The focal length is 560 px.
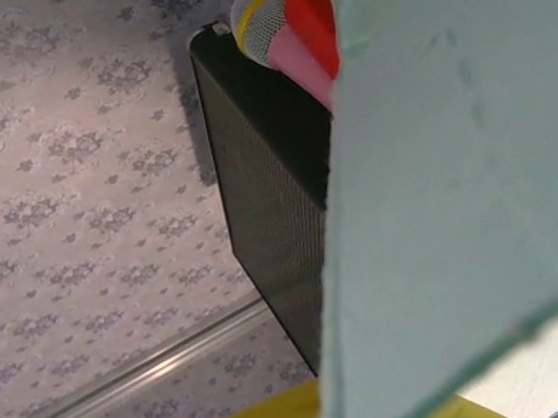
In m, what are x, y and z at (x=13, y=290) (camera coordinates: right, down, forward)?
(-0.287, 0.088, 0.652)

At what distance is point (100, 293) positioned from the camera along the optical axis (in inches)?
28.71

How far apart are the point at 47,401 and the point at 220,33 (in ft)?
2.125

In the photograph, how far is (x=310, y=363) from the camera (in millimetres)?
526

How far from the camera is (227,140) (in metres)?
0.426

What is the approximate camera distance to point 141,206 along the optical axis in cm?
66.0

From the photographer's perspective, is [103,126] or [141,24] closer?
[141,24]

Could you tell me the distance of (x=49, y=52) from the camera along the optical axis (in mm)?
484

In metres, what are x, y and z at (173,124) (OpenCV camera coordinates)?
(-0.109, -0.089, 0.602)

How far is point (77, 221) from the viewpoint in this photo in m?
0.630

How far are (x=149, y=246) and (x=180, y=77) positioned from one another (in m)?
0.239

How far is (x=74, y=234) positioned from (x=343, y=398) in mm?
605

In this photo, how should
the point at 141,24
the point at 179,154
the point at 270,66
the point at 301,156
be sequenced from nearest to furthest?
1. the point at 301,156
2. the point at 270,66
3. the point at 141,24
4. the point at 179,154

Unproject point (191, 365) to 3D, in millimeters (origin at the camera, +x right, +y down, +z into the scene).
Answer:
(-131, 241, 889)

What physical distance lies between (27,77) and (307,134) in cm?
28.4

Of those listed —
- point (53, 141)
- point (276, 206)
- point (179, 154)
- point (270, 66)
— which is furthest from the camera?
point (179, 154)

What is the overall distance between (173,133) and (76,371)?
0.404m

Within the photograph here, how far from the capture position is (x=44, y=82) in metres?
0.501

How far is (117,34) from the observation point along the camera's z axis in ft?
1.646

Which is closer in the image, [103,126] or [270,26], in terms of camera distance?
[270,26]

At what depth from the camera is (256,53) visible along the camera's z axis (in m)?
0.349

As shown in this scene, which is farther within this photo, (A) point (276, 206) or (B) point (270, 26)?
(A) point (276, 206)

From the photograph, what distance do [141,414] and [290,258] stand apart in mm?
545
